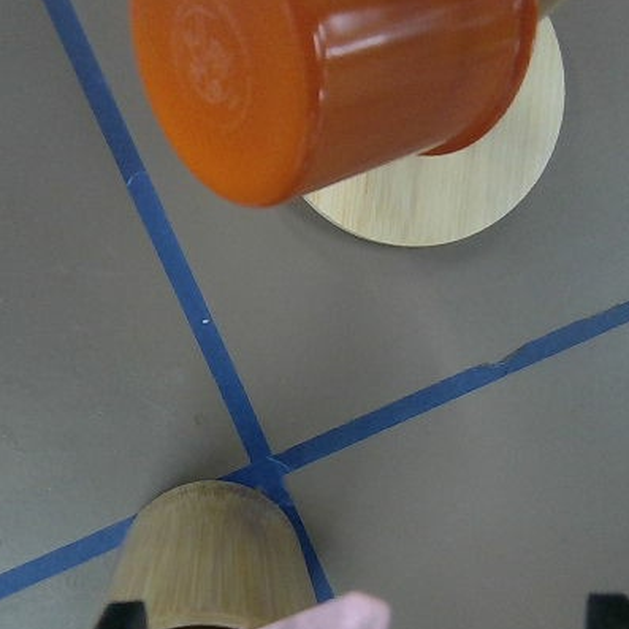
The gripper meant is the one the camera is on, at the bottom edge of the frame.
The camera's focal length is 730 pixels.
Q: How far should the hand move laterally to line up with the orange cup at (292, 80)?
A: 1.5cm left
